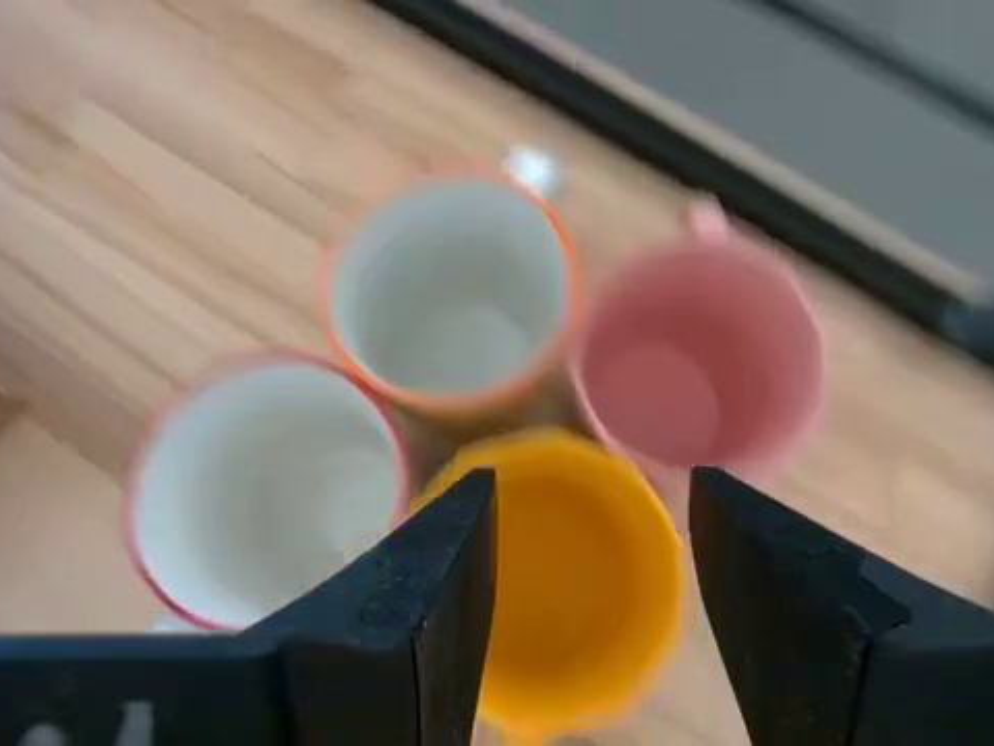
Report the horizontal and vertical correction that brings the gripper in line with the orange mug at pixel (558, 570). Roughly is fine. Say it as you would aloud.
left zero inches, down three inches

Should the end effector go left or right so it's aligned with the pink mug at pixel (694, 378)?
right

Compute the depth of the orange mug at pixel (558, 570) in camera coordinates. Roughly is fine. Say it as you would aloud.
nine inches

